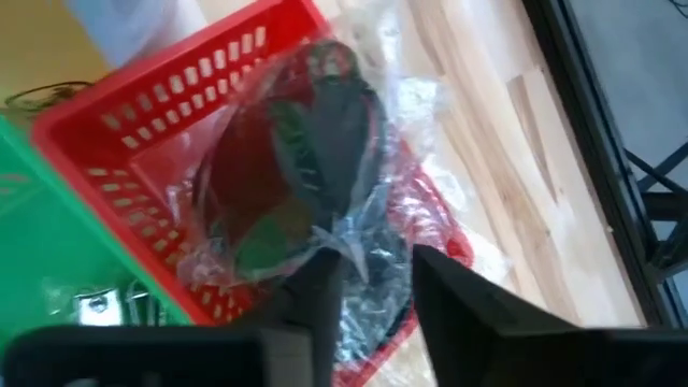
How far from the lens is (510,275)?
26.0 centimetres

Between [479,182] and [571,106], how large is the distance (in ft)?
0.365

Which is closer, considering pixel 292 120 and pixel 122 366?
pixel 122 366

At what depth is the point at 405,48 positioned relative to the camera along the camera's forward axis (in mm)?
230

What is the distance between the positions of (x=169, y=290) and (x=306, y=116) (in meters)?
0.079

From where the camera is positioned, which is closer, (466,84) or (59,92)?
(59,92)

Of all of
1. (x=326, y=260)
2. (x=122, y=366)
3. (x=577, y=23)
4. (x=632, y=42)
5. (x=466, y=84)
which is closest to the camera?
(x=122, y=366)

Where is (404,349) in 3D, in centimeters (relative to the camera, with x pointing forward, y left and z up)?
(22.4, -3.9, -10.0)

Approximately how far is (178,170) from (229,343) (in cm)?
15.9

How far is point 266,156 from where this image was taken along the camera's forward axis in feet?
0.443

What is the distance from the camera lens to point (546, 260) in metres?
0.274

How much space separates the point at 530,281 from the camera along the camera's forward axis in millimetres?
267

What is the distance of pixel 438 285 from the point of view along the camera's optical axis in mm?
82

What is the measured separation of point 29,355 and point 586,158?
35.1cm

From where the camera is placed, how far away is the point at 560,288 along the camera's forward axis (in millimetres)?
279

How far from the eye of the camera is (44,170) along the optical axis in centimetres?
11.1

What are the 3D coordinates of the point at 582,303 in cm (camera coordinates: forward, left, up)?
(28.8, -19.8, -9.1)

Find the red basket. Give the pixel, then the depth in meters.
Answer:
(141, 118), 0.144 meters
